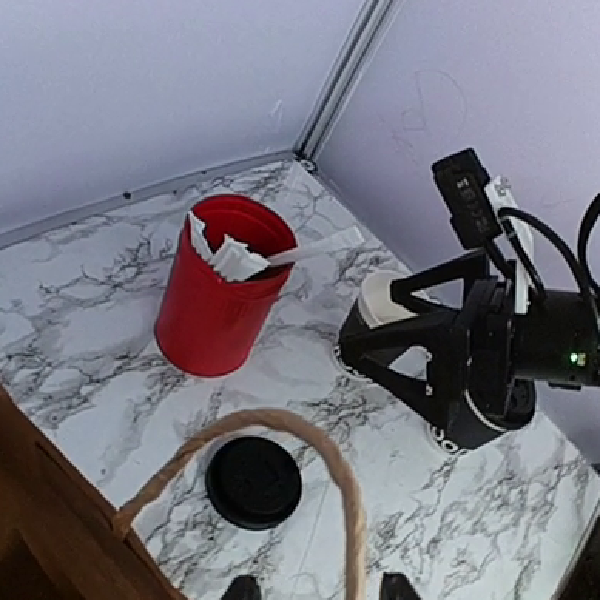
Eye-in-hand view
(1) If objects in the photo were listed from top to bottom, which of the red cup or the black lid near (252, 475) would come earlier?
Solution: the red cup
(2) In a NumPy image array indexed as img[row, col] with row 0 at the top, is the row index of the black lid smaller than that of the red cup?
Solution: no
